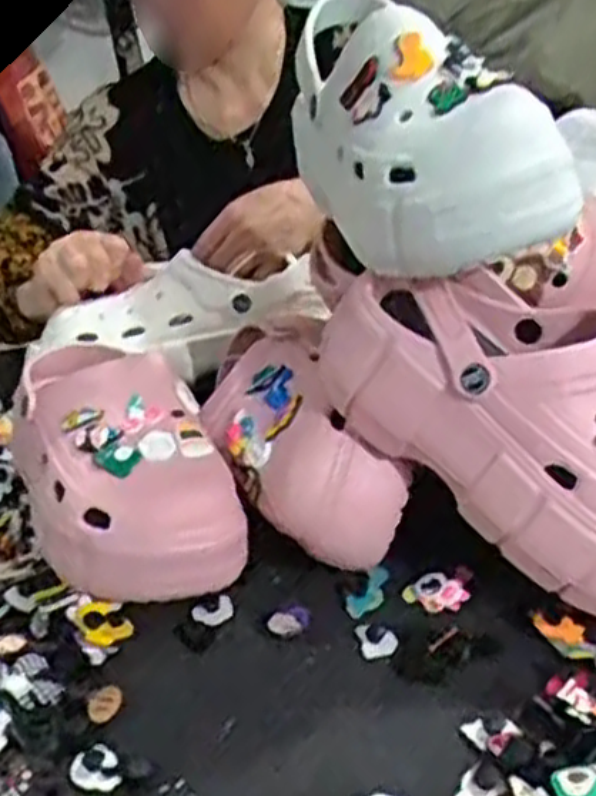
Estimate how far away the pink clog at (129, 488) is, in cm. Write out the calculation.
Endpoints: (129, 354), (129, 603)
Physical size ~ 16.3 cm
Size in pixels = 603 - 354 = 249 px
Focal length ~ 960 px
Distance from the camera = focal length * physical size / size in pixels = 960 * 16.3 / 249 = 62.8 cm
